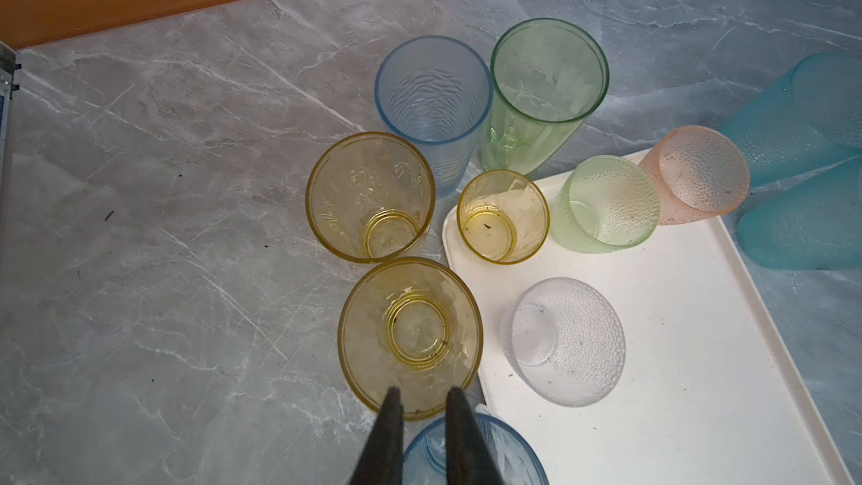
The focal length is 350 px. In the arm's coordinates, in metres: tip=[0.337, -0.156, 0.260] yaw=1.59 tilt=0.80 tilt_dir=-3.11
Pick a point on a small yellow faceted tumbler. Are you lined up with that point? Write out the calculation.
Small yellow faceted tumbler: pixel (502, 214)
Spot straight below the gripper: (424, 361)
Offset right in the picture: about 0.079 m
Offset up in the picture: about 0.126 m
Picture right, in the arm's axes = (cos(yaw), sin(yaw)) = (cos(1.59), sin(1.59)) = (-0.019, 1.000)
Picture up, in the arm's axes = (-sin(yaw), cos(yaw)) = (-1.000, -0.019)
Move = offset right * picture right + offset up * picture up = 0.079 * (-0.019, 1.000) + 0.126 * (-1.000, -0.019) = (-0.128, 0.077) m
New position = tip + move = (0.337, -0.156) + (-0.128, 0.077) = (0.209, -0.079) m
Length of the move = sqrt((-0.128)^2 + 0.077^2) = 0.149 m
Lined up (within 0.02 m)? 0.149 >= 0.02, so no
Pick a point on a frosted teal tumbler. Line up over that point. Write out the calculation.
Frosted teal tumbler: pixel (824, 114)
Spot straight below the gripper: (424, 361)
Offset right in the picture: about 0.305 m
Offset up in the picture: about 0.165 m
Picture right, in the arm's axes = (cos(yaw), sin(yaw)) = (cos(1.59), sin(1.59)) = (-0.019, 1.000)
Picture up, in the arm's axes = (-sin(yaw), cos(yaw)) = (-1.000, -0.019)
Move = offset right * picture right + offset up * picture up = 0.305 * (-0.019, 1.000) + 0.165 * (-1.000, -0.019) = (-0.171, 0.302) m
New position = tip + move = (0.337, -0.156) + (-0.171, 0.302) = (0.166, 0.146) m
Length of the move = sqrt((-0.171)^2 + 0.302^2) = 0.347 m
Lined up before the move (within 0.02 m)? 0.347 >= 0.02, so no
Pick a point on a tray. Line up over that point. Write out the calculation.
Tray: pixel (705, 444)
Spot straight below the gripper: (424, 361)
Offset right in the picture: about 0.243 m
Offset up in the picture: about -0.064 m
Picture right, in the arm's axes = (cos(yaw), sin(yaw)) = (cos(1.59), sin(1.59)) = (-0.019, 1.000)
Picture up, in the arm's axes = (-sin(yaw), cos(yaw)) = (-1.000, -0.019)
Move = offset right * picture right + offset up * picture up = 0.243 * (-0.019, 1.000) + (-0.064) * (-1.000, -0.019) = (0.059, 0.244) m
New position = tip + move = (0.337, -0.156) + (0.059, 0.244) = (0.396, 0.088) m
Length of the move = sqrt(0.059^2 + 0.244^2) = 0.251 m
Lined up before the move (within 0.02 m)? 0.251 >= 0.02, so no
